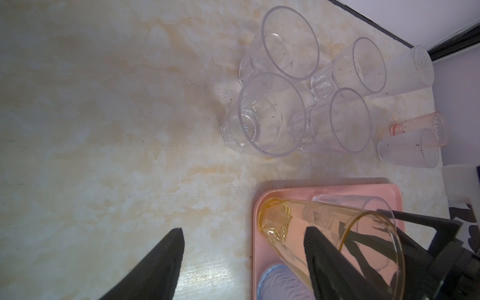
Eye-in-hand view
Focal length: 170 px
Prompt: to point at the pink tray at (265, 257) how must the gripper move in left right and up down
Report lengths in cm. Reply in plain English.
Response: Roughly 3.6 cm to the right and 16.2 cm down.

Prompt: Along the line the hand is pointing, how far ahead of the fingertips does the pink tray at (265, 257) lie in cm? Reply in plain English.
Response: It's 8.6 cm.

